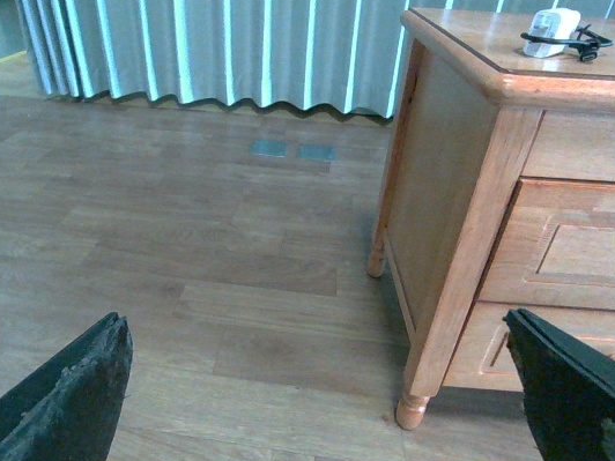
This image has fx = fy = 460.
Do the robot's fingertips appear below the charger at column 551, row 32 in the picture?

yes

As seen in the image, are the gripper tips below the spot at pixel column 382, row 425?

no

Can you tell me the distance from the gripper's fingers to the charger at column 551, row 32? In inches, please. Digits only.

17.5

